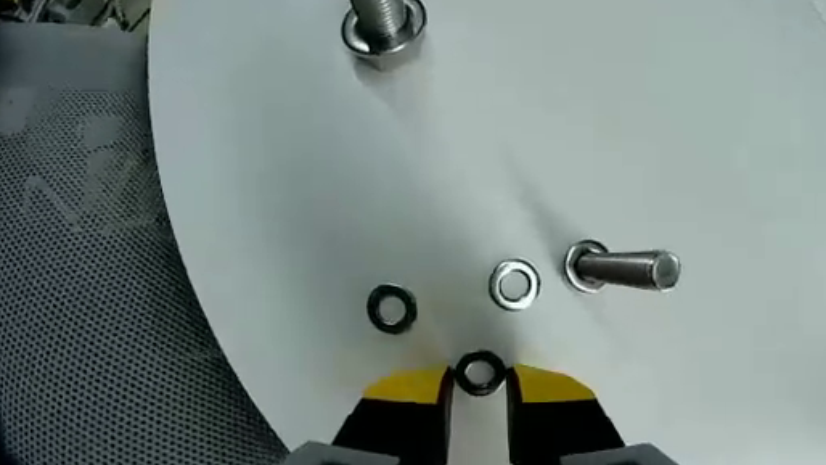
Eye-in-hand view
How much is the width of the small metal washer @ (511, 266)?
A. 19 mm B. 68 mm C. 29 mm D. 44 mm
A
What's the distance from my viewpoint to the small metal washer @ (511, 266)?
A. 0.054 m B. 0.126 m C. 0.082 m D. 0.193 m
B
